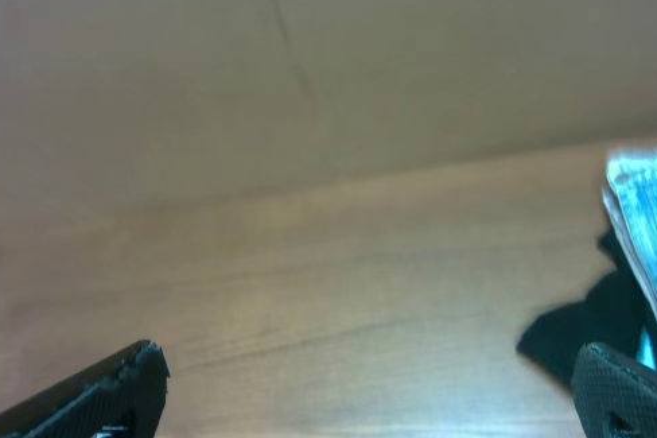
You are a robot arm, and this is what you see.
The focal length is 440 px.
Tell me the distance from the viewpoint to the black garment at pixel (607, 320).
Options: 44.7 centimetres | 145.7 centimetres | 80.7 centimetres | 263.1 centimetres

44.7 centimetres

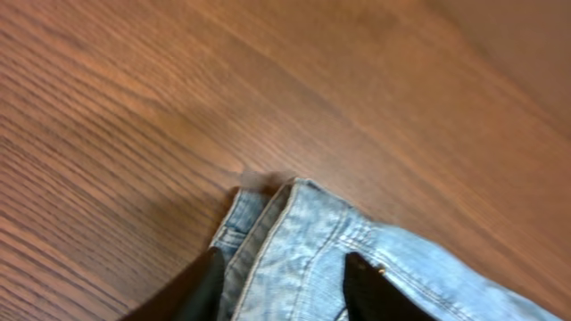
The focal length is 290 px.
Tell me the distance from the viewpoint to the denim at pixel (286, 236).
Options: 22.2 centimetres | 12.0 centimetres

22.2 centimetres

